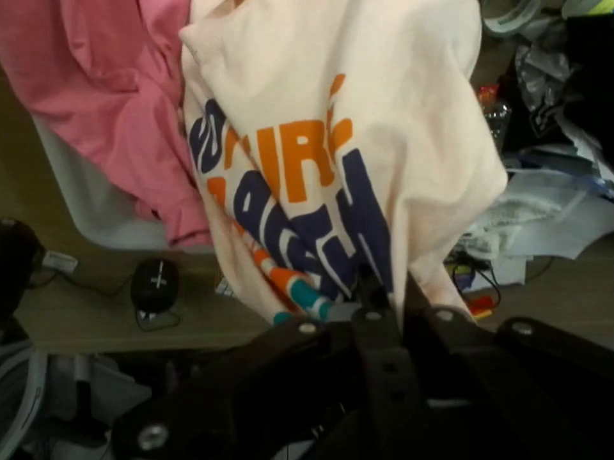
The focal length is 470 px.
Can you tell how far the black speaker located at (155, 285) is from the camera?
A: 92 cm
B: 52 cm
-> A: 92 cm
Estimate the distance between the camera and point (382, 85).
A: 33 cm
B: 16 cm
-> B: 16 cm
From this vantage point, how far off is point (154, 166)?
A: 33 cm
B: 18 cm
-> A: 33 cm
how far point (115, 193) from the black speaker located at (155, 285)
A: 89 cm
B: 50 cm
-> B: 50 cm
Verify: point (586, 317) has smaller depth from the camera than point (115, 193).
A: No
B: Yes
-> A: No
Tell which is farther away: point (137, 42) or point (585, 349).
A: point (137, 42)
B: point (585, 349)
-> A: point (137, 42)
Does point (351, 128) sit beyond the 9.2 cm mark from the camera?
A: Yes
B: No
-> A: Yes
